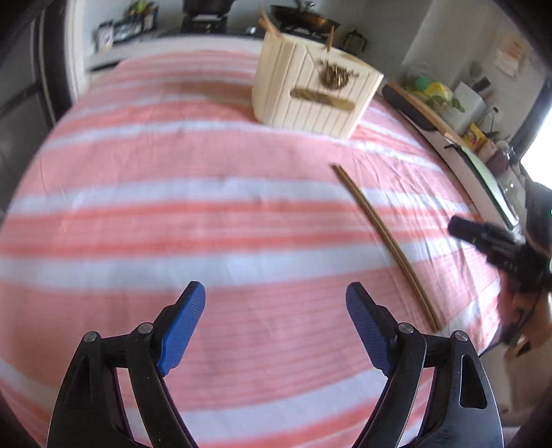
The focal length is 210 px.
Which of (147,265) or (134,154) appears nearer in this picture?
(147,265)

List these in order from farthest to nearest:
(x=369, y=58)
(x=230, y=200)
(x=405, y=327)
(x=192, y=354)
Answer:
(x=369, y=58)
(x=230, y=200)
(x=192, y=354)
(x=405, y=327)

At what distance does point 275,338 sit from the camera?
0.431 feet

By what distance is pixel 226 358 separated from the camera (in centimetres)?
11.6

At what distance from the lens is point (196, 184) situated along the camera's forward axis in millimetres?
184

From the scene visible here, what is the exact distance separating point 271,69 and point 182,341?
0.897ft

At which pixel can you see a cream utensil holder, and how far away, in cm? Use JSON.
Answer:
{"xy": [312, 90], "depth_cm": 22.4}

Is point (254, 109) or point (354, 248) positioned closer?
point (354, 248)

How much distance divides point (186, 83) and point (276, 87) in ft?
0.658

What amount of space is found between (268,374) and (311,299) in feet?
0.211

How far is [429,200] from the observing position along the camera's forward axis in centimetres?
28.1

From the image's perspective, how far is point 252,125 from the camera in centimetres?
25.6

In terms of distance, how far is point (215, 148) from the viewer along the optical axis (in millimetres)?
216

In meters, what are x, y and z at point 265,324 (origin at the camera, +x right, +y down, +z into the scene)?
(-0.006, 0.066, 0.135)

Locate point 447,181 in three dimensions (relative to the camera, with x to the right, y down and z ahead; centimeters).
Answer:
(40.2, -10.9, 36.1)

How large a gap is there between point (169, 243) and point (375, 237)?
193 millimetres

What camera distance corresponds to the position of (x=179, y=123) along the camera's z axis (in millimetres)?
226

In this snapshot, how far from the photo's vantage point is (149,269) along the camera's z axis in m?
0.134

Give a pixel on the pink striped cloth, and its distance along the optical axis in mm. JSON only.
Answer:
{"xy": [172, 206], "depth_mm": 166}
